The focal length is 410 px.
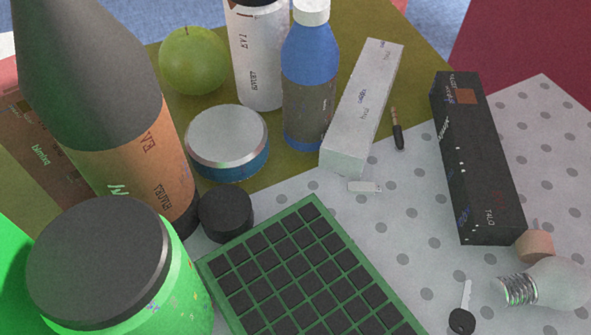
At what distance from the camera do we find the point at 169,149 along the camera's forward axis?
305 mm

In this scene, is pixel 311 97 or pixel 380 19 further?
pixel 380 19

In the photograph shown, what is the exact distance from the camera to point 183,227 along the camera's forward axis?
14.74 inches

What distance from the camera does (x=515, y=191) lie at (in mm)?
374

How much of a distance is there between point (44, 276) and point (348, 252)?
0.232 m

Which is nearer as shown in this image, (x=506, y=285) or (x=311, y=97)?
(x=506, y=285)

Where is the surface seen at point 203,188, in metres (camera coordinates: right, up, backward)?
(-0.094, -0.022, -0.423)

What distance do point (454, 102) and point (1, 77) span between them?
0.401m

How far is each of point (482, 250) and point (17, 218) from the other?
1.463 feet

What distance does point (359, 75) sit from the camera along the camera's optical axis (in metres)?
0.464

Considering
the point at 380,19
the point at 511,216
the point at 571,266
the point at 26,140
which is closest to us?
the point at 26,140

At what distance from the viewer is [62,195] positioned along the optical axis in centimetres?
36.3

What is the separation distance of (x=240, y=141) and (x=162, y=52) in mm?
140

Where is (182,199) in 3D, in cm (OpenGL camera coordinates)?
(-9.5, -2.7, -35.0)

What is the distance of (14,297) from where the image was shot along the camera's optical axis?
0.233m

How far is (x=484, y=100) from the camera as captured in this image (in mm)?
439

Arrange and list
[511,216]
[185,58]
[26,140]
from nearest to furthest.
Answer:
[26,140]
[511,216]
[185,58]

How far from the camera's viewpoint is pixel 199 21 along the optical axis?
1.809 metres

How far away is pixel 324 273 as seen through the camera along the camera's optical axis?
35.3cm

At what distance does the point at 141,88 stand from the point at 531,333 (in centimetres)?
35.4

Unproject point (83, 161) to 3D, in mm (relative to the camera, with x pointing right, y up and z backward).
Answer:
(-139, 4, -272)

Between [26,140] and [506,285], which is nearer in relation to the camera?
[26,140]

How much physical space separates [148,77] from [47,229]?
106 mm
